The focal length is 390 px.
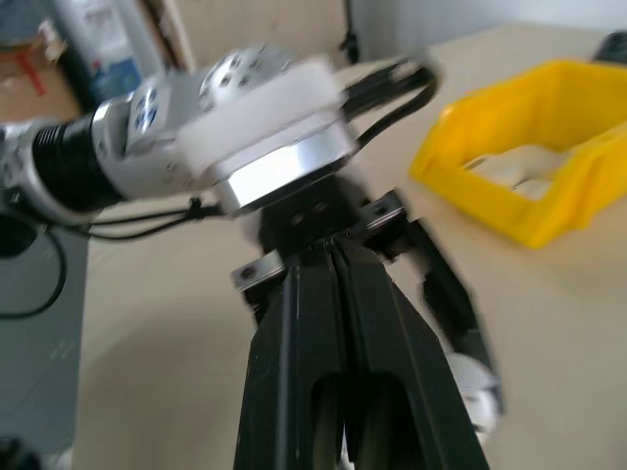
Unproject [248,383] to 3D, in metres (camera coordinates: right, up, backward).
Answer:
(-0.010, -0.024, -0.062)

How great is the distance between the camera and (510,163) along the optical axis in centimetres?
31.2

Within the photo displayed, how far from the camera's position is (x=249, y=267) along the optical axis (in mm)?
147

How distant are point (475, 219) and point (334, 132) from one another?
23.8cm

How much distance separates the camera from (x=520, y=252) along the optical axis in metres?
0.275

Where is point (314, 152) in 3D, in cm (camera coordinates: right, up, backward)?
(0.2, 2.3, -11.0)

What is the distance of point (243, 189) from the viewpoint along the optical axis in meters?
0.112

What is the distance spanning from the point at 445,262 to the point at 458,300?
0.015 m

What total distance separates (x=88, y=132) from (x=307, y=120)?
0.152 metres

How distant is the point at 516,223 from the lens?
0.859ft

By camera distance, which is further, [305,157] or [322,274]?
[305,157]

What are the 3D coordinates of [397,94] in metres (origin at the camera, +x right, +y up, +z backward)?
(0.030, 0.047, -0.129)

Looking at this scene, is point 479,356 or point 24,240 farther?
point 24,240

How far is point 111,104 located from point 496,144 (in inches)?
12.13

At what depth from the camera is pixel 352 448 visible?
65mm

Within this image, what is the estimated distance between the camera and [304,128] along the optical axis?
0.354 feet

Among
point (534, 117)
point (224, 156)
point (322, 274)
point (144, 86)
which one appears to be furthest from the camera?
point (534, 117)

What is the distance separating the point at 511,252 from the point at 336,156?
21.8cm

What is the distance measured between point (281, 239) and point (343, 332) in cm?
8.0

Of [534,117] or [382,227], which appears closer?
[382,227]

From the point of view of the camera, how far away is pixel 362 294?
69mm

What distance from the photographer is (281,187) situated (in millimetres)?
114

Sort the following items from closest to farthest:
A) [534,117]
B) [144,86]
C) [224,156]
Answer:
[224,156] < [144,86] < [534,117]
